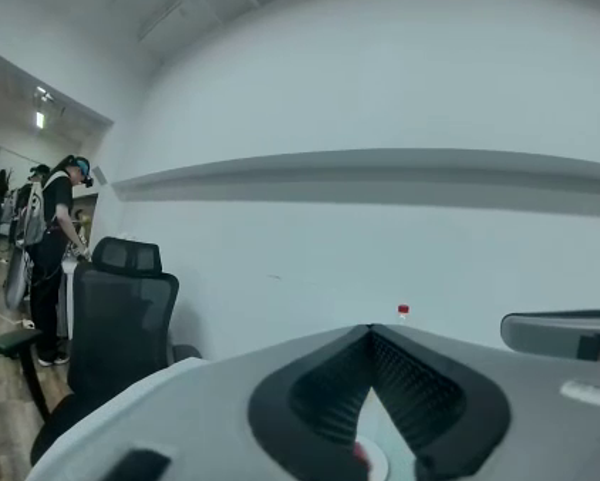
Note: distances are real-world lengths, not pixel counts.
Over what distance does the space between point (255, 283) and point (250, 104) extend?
0.880 meters

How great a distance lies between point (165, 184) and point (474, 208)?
1.953 meters

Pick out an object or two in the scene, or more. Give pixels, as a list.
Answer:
- plate (380,470)

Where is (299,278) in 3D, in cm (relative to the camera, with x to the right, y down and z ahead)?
(-0.5, 15.8, 91.5)

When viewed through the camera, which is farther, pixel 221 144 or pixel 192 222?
pixel 192 222

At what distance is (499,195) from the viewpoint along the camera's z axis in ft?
1.792

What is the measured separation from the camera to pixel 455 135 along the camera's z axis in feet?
1.700

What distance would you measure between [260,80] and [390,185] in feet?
2.954

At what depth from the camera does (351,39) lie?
0.775 meters

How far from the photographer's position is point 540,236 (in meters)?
0.454

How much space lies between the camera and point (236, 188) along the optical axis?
3.831 feet

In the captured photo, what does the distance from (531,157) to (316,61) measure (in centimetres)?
101.1

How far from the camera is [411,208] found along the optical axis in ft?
2.341

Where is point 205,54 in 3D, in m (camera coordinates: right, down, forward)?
(-0.900, -1.506, 1.466)

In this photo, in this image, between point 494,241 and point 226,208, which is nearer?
point 494,241

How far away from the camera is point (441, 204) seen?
0.658 meters

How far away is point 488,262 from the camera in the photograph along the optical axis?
1.818 ft

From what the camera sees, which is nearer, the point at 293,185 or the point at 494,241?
the point at 494,241
